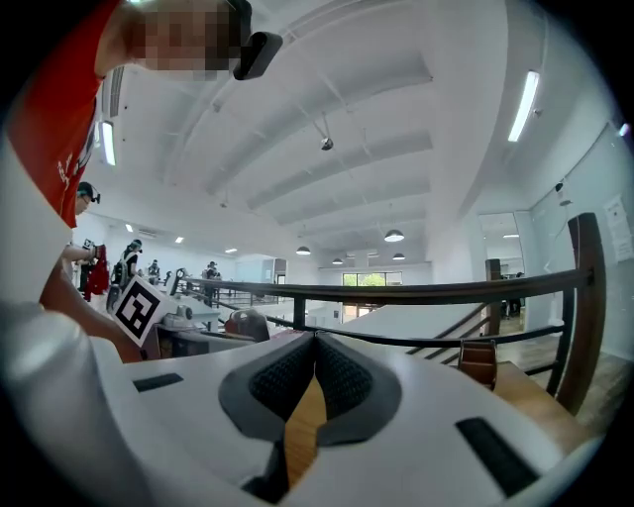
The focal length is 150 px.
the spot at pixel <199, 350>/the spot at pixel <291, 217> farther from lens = spot at pixel <291, 217>
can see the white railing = no
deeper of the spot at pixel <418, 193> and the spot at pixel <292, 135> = spot at pixel <418, 193>
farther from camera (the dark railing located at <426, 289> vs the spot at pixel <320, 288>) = spot at pixel <320, 288>
